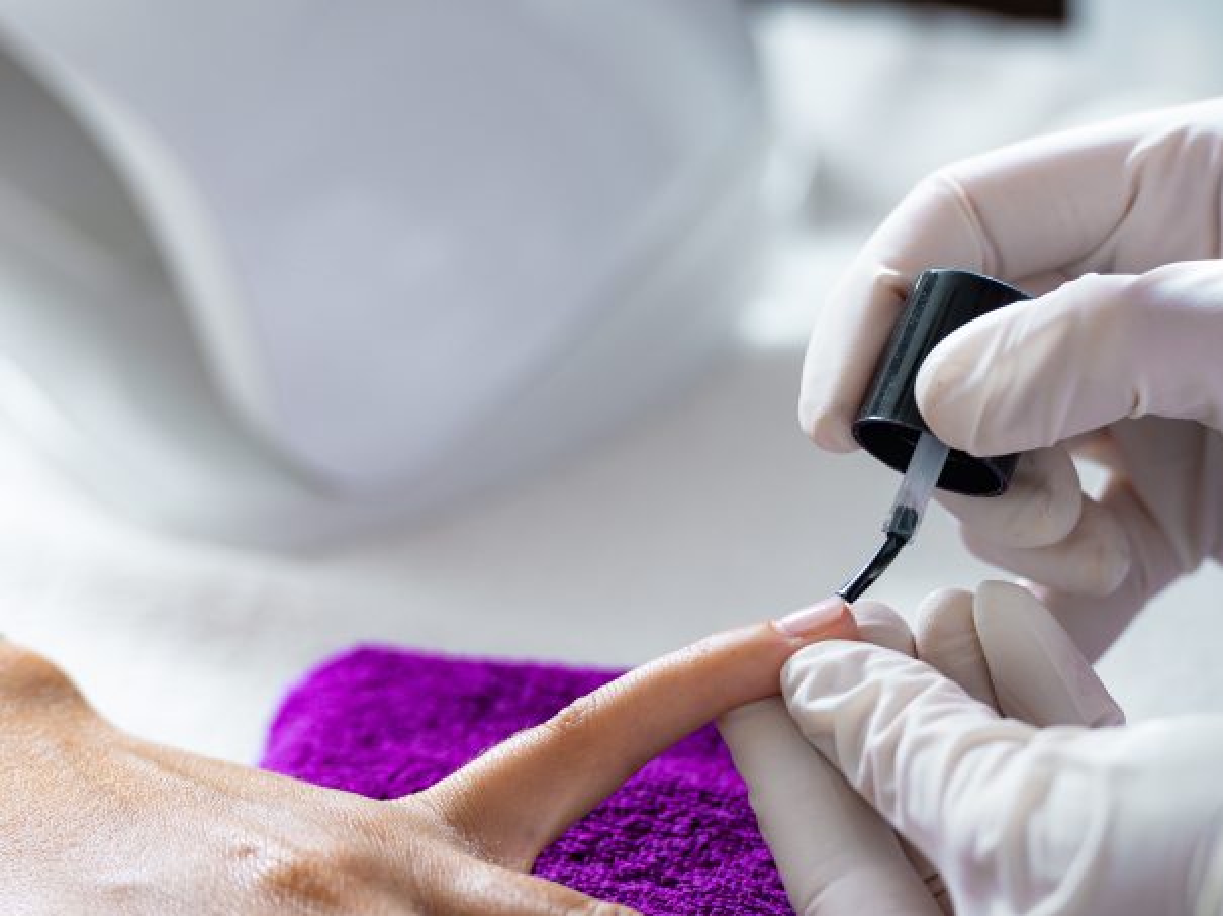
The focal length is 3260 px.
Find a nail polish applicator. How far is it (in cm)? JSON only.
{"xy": [904, 421], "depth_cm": 55.3}
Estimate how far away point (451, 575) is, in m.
0.742
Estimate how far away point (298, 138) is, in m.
0.725
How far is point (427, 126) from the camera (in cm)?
75.1
